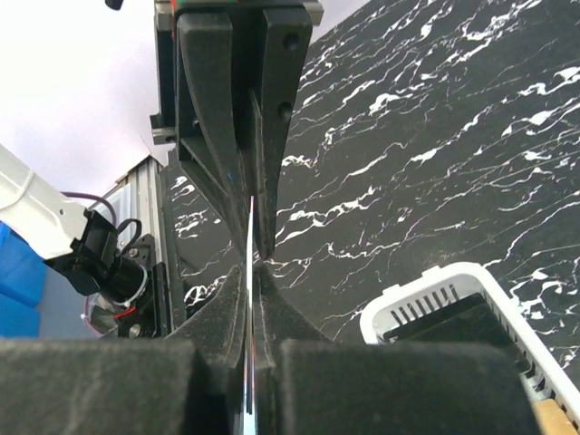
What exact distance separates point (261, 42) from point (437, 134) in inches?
13.25

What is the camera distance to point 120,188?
793 mm

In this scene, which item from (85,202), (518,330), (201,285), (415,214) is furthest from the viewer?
(85,202)

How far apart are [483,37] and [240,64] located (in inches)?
17.56

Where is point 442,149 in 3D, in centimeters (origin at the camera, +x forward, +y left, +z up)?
(44.6, -16.6, 7.4)

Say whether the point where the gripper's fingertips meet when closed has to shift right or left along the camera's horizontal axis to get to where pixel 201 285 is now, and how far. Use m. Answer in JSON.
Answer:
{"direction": "left", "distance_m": 0.102}

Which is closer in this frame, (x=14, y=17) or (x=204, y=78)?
(x=204, y=78)

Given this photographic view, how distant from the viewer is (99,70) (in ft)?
2.115

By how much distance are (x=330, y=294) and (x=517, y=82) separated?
307mm

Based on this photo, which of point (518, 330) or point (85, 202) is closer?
point (518, 330)

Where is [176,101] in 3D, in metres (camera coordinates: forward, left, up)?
(0.208, 0.062, 0.062)

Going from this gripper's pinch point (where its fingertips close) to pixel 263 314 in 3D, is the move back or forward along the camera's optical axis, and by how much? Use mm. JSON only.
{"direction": "back", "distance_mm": 54}

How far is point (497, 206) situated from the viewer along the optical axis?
37.9 centimetres

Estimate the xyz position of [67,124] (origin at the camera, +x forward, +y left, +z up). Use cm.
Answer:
(68.6, 40.9, 17.1)

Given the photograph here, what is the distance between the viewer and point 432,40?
56.1cm

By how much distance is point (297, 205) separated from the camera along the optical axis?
1.663ft

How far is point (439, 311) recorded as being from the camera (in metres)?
0.333

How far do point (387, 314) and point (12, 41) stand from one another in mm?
671

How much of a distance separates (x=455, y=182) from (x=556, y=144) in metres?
0.091

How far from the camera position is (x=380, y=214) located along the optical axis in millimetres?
438

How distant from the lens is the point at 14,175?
1.306ft

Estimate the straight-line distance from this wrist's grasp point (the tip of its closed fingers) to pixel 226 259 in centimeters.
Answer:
37.6

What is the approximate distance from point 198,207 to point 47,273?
1.257 feet

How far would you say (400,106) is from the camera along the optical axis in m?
0.519

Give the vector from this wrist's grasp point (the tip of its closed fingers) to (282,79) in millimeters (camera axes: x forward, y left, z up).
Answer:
(38, -11, 86)

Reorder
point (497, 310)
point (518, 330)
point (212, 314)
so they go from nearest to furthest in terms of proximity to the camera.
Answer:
point (212, 314) → point (518, 330) → point (497, 310)

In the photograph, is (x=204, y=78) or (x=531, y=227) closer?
(x=204, y=78)
